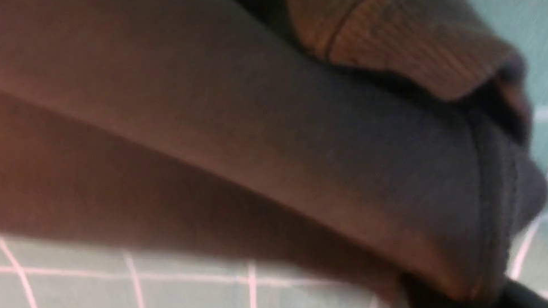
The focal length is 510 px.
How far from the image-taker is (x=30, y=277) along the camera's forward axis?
0.683 feet

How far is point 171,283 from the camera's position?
202 millimetres

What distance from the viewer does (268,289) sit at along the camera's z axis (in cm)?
19.9

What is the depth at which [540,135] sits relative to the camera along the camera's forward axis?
151mm

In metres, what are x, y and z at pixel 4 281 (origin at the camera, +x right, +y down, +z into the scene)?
(-0.113, 0.053, 0.211)

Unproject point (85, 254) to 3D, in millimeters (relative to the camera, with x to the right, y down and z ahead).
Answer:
(-73, 39, 196)

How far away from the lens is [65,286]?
0.21 meters

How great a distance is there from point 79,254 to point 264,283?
0.07 meters

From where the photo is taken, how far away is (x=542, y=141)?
0.15m

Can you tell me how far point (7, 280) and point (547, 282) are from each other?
0.696 feet

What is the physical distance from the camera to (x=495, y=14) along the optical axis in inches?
5.21

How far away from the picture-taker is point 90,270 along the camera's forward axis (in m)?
0.20

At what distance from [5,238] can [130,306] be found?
0.06 meters

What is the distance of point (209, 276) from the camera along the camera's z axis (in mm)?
198

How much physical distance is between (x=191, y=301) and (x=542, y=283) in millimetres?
135

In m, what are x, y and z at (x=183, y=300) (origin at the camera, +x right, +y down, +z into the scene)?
(-0.037, 0.061, 0.209)
